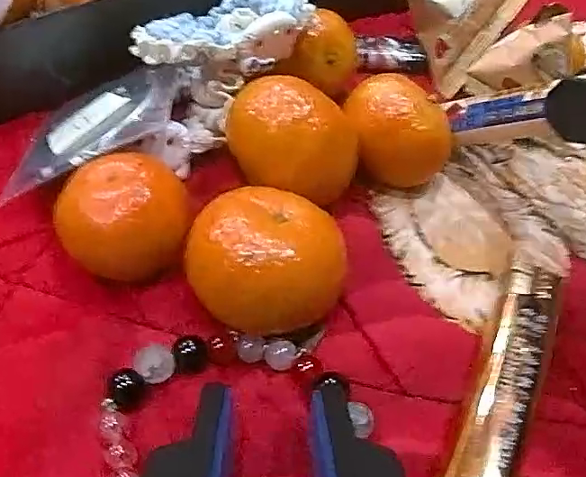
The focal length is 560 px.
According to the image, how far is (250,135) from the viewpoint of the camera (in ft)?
0.496

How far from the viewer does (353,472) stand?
0.086m

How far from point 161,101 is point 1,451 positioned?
10.7 cm

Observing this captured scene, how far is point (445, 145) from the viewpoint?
172 mm

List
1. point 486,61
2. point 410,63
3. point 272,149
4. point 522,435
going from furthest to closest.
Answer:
point 410,63
point 486,61
point 272,149
point 522,435

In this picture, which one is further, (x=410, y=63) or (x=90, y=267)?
(x=410, y=63)

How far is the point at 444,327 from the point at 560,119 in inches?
2.74

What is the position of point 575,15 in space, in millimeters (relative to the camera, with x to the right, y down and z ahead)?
(183, -143, 301)

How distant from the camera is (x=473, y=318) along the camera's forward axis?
0.154m

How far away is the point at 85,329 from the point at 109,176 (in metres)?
0.042

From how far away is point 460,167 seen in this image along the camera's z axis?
0.638ft

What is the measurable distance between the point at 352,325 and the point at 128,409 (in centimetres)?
6.3

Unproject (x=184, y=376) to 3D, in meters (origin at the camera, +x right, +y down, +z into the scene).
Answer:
(-0.027, 0.035, 0.135)

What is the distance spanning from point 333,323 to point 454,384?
3.7 centimetres

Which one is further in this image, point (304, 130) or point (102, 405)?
point (304, 130)

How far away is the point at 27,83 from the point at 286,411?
5.86 inches

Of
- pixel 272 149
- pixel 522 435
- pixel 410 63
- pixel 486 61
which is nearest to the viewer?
pixel 522 435

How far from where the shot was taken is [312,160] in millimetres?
153

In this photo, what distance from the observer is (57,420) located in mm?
123

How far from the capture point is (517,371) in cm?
13.3

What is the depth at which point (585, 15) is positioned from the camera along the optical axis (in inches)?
11.95

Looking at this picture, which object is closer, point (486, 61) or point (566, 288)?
point (566, 288)

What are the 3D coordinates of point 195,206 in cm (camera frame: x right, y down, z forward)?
(-3.0, -1.0, 16.8)
